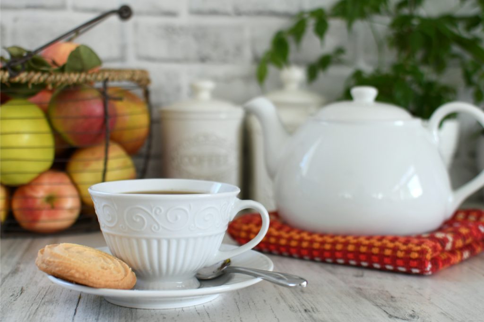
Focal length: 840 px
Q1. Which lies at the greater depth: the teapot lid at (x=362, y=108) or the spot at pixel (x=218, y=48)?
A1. The spot at pixel (x=218, y=48)

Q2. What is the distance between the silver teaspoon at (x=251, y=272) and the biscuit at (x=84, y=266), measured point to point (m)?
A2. Roughly 0.119 m

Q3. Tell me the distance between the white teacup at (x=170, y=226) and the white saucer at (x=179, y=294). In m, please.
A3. Roughly 0.049 m

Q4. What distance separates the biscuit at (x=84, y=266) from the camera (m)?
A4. Roughly 0.544 m

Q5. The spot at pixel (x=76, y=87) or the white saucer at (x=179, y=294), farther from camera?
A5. The spot at pixel (x=76, y=87)

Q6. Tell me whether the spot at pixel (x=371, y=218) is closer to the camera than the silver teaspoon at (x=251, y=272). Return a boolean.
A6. False

